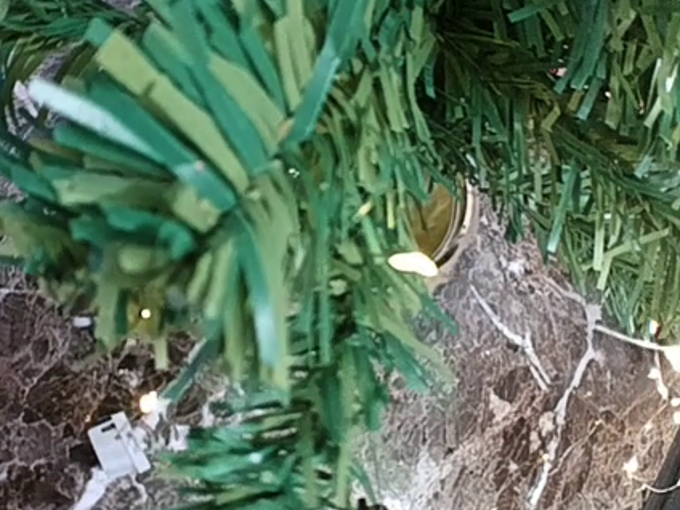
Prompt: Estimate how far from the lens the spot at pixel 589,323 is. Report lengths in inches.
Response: Measured from the camera, the spot at pixel 589,323 is 12 inches away.

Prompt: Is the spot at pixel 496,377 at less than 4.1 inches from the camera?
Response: no

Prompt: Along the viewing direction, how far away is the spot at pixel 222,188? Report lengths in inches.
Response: The estimated depth of the spot at pixel 222,188 from the camera is 2 inches.

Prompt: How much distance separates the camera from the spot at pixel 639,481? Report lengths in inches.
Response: Looking through the camera, the spot at pixel 639,481 is about 11 inches away.

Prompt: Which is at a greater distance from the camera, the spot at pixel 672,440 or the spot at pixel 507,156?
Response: Between the spot at pixel 672,440 and the spot at pixel 507,156, the object deeper in the scene is the spot at pixel 672,440.

